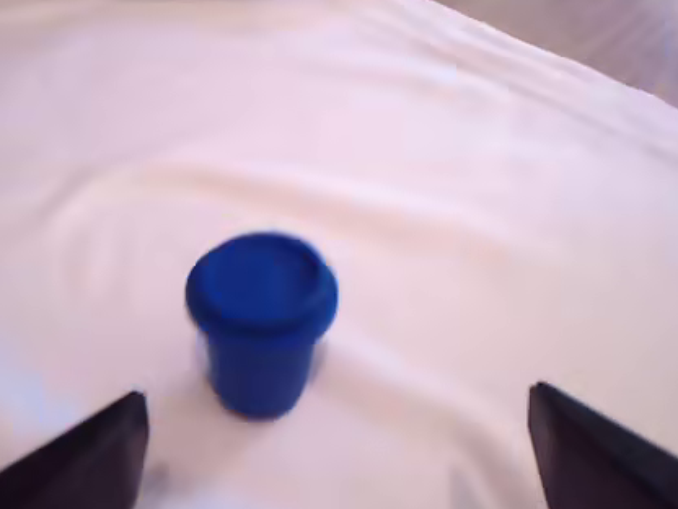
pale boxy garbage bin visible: No.
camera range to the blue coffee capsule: 6.8 in.
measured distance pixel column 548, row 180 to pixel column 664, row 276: 2.3 in.
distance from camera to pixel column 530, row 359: 8.9 in.
